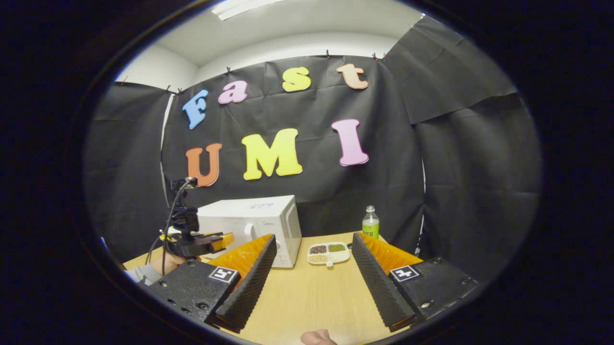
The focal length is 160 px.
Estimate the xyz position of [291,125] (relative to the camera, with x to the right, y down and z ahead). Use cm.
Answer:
(-10.4, -34.3, 88.7)

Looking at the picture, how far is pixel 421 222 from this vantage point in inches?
31.61

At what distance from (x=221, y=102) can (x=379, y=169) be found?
3.928 feet

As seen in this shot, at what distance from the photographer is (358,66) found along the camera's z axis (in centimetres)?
86.3

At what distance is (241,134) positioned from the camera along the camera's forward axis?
35.20 inches

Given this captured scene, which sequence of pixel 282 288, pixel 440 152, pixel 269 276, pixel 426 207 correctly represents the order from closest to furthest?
pixel 282 288
pixel 269 276
pixel 440 152
pixel 426 207

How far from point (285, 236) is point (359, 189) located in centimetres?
56.3

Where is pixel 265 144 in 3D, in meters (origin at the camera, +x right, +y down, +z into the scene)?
(-0.266, -0.212, 0.893)

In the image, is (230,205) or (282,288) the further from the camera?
(230,205)

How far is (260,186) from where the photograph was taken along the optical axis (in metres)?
0.90

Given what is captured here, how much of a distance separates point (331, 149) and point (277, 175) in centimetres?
35.1

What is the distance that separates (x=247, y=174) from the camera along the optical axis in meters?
0.90

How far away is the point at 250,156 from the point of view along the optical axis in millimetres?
897

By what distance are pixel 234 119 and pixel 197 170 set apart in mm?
489

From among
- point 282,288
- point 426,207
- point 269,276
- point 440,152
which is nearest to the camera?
point 282,288

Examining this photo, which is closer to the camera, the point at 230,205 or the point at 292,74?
the point at 230,205

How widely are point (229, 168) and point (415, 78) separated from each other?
1432 mm

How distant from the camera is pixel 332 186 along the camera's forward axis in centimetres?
86.3

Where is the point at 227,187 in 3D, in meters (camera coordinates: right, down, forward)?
(-0.530, 0.087, 0.907)

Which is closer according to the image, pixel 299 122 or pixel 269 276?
pixel 269 276

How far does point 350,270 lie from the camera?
419 millimetres

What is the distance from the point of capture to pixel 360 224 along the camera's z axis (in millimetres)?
873

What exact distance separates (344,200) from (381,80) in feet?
3.32
